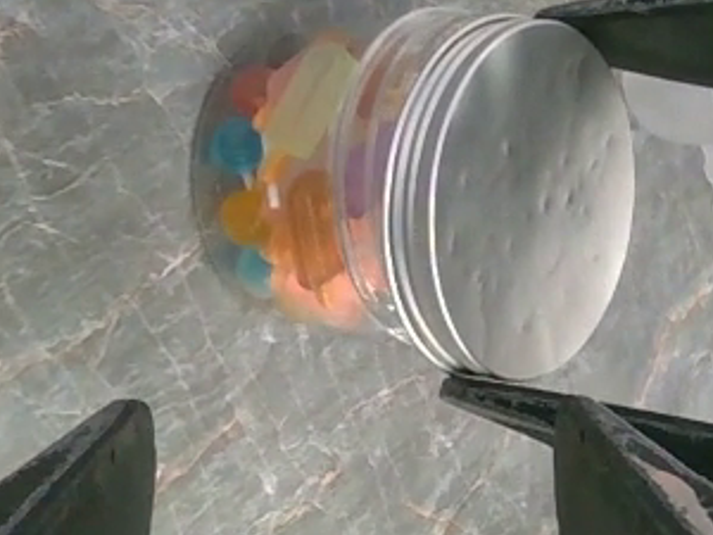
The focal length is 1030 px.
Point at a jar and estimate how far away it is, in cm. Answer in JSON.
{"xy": [412, 184], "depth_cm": 21.1}
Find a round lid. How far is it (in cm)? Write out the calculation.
Location: (519, 219)
Opposite edges: (509, 379), (522, 20)
Apparent size = √((522 − 509)² + (379 − 20)²) = 359 px
Physical size ≈ 7.9 cm
Distance = focal length × physical size ÷ apparent size = 1030 × 7.9 ÷ 359 = 22.7 cm
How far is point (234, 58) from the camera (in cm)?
26.8
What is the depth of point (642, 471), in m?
0.111
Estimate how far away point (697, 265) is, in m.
0.515
